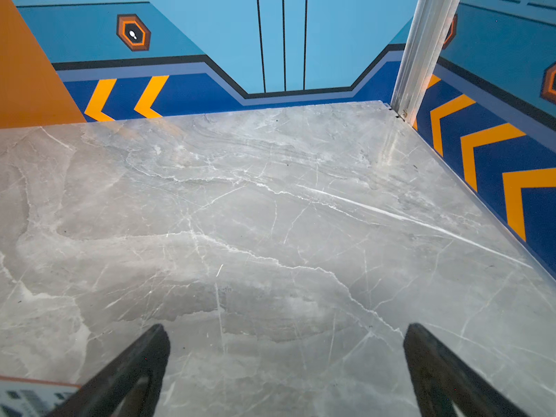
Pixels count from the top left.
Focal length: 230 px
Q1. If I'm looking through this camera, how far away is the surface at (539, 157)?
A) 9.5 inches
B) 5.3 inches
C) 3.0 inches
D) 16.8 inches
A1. A

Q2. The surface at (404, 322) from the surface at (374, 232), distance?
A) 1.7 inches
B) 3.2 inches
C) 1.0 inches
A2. B

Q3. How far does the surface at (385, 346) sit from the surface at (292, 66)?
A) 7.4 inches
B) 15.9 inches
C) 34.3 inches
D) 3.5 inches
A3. B

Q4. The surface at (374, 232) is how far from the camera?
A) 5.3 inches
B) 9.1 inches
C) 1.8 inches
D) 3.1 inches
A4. B

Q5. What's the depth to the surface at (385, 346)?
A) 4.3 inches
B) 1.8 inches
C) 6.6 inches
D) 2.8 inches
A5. C

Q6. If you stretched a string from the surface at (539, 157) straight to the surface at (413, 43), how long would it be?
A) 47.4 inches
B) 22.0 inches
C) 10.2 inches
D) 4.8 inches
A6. C

